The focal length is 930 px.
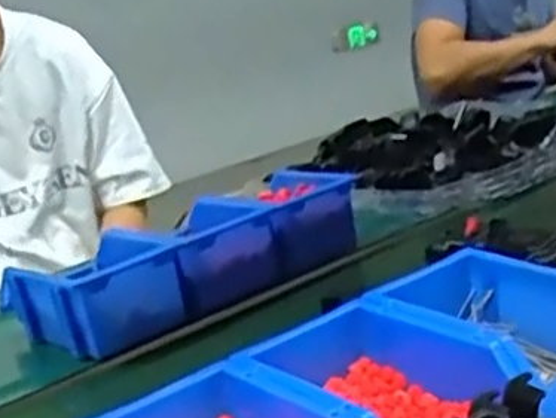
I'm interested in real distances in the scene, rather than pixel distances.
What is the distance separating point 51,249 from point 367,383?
3.187 feet

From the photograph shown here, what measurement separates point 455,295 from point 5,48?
980mm

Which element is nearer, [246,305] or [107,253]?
[246,305]

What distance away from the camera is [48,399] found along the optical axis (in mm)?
826

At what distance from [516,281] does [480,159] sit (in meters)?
0.537

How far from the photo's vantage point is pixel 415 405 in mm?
642

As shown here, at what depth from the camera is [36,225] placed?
1.532m

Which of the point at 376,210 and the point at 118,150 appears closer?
the point at 376,210

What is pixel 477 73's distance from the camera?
2011 millimetres

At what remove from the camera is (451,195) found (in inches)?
44.42

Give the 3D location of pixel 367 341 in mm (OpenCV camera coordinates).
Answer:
(66, 98, 680)

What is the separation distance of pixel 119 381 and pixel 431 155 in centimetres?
56.4

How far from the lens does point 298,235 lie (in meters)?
1.015

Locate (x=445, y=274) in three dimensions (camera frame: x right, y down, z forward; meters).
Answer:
(0.137, 0.054, 0.755)

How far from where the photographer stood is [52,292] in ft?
2.892

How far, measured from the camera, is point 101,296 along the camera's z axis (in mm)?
877

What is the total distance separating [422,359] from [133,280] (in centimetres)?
33.7

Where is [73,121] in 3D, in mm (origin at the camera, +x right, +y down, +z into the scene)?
(-325, -139, 1540)

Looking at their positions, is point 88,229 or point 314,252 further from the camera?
point 88,229

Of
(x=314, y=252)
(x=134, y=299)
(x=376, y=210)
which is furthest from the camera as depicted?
(x=376, y=210)

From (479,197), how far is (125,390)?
525 millimetres

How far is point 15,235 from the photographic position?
4.913 feet

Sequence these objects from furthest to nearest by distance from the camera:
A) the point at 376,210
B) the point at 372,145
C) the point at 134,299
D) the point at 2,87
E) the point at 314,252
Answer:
the point at 2,87 → the point at 372,145 → the point at 376,210 → the point at 314,252 → the point at 134,299
